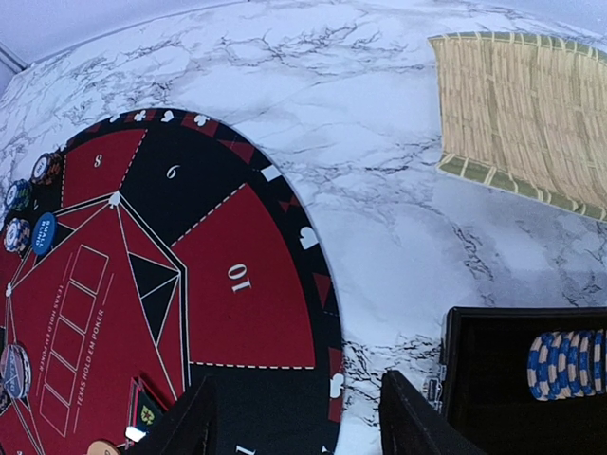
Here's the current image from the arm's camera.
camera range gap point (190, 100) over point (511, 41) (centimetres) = 9.7
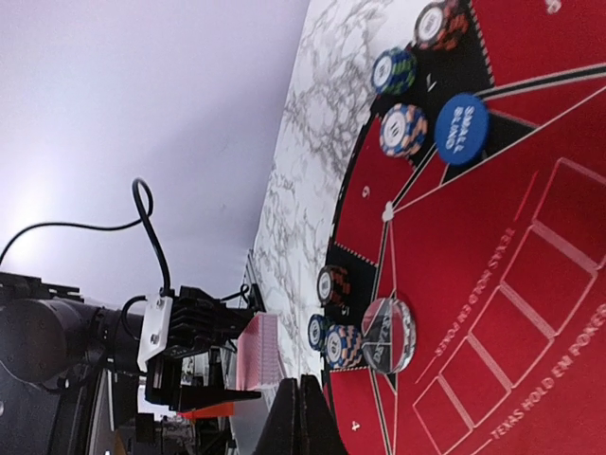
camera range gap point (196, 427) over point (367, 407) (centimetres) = 260.8
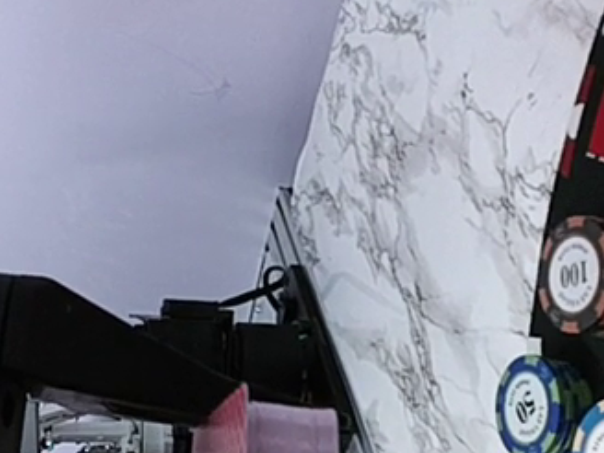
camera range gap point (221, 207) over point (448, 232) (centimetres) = 35.5
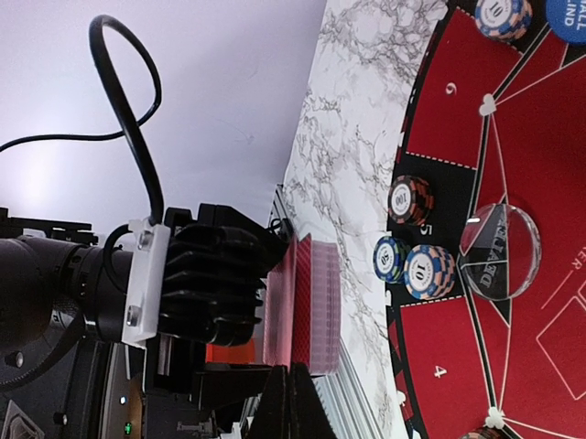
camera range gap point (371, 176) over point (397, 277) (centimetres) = 8.3
